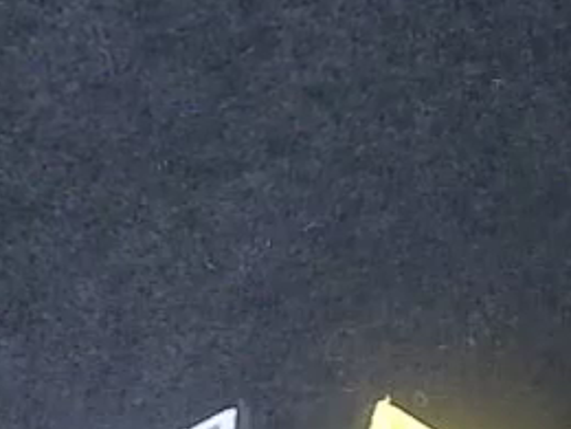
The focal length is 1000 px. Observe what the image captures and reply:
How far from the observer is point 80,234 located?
172 mm

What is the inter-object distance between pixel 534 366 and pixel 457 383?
17 millimetres

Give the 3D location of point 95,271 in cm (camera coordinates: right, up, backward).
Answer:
(-3.2, -1.0, -17.1)

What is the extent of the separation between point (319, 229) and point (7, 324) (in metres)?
0.056

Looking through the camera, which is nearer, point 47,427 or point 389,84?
point 47,427

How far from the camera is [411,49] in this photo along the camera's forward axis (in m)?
0.197

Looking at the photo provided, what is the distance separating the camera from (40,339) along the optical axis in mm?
166

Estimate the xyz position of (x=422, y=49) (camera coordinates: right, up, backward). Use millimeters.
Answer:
(27, 32, -198)

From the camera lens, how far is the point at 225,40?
0.613 ft

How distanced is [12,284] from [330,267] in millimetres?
55

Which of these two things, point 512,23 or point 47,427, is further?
point 512,23

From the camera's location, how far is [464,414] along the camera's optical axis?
7.17 inches

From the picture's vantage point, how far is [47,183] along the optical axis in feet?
0.566

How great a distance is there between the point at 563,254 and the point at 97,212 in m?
0.090

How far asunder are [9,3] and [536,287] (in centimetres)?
10.9

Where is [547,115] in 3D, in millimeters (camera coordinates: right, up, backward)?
(53, 20, -202)

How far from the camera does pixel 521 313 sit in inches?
7.49

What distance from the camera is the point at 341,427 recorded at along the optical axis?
0.576ft

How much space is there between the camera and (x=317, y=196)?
18.5 centimetres

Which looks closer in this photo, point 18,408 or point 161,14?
point 18,408
